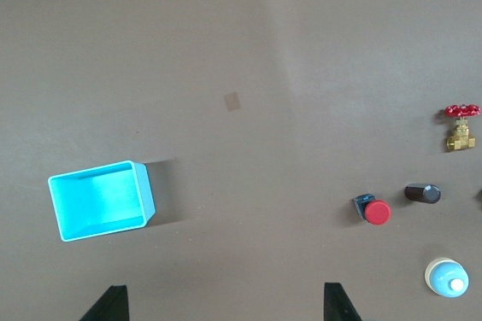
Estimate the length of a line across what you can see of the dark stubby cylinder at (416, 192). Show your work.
True span ≈ 6.2 cm
Edge pixels: (404, 191), (440, 195)
Span in the image = sqrt((440 - 404)^2 + (195 - 191)^2) = 36 px
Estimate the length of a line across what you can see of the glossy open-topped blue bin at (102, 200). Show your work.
True span ≈ 15.5 cm
Edge pixels: (55, 210), (151, 190)
Span in the image = sqrt((151 - 55)^2 + (210 - 190)^2) = 98 px
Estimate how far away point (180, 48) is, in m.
0.577
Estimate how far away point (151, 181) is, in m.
0.592
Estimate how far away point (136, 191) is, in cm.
59.2
